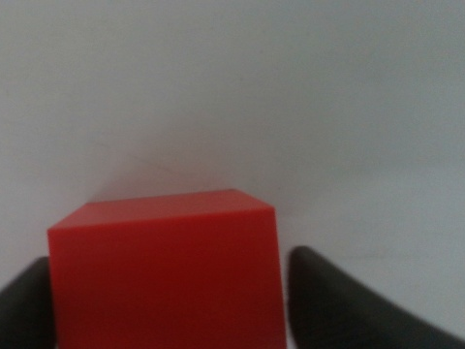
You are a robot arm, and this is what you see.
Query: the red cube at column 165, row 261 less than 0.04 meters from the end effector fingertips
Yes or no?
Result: yes
